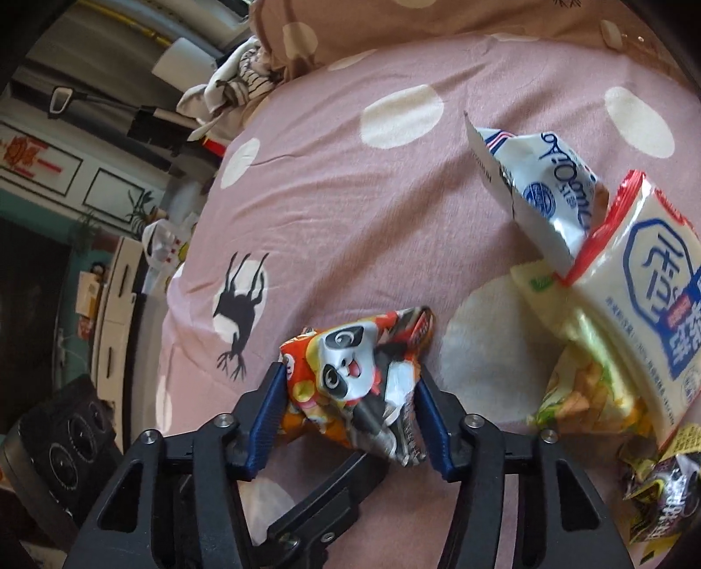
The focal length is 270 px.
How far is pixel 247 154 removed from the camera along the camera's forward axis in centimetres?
27.3

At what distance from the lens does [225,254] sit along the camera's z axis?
0.239m

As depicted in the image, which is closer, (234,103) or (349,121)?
(349,121)

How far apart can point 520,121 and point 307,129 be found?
7.49 inches

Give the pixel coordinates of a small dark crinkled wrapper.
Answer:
(662, 495)

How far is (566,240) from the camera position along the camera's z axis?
0.066 m

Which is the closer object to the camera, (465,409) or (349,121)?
(465,409)

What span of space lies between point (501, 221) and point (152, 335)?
1928mm

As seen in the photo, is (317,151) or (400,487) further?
(317,151)

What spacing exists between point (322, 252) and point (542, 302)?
133 mm

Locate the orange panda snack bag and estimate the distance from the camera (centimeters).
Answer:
(351, 381), 8.9 centimeters

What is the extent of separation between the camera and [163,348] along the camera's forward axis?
0.871 ft

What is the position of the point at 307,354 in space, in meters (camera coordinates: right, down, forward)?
(-0.016, 0.022, 0.105)

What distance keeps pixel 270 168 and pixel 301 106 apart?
0.095m

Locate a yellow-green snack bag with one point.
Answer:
[587,385]

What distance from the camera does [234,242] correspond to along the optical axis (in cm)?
23.5

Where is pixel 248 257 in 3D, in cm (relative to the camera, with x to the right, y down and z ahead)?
(-8.5, -3.6, 21.8)

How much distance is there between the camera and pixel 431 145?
14.9 centimetres

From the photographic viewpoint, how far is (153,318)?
1464 mm

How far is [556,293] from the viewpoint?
0.257ft

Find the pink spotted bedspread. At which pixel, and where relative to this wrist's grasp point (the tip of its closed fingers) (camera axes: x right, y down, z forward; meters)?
[333, 210], offset (-0.011, -0.098, 0.050)
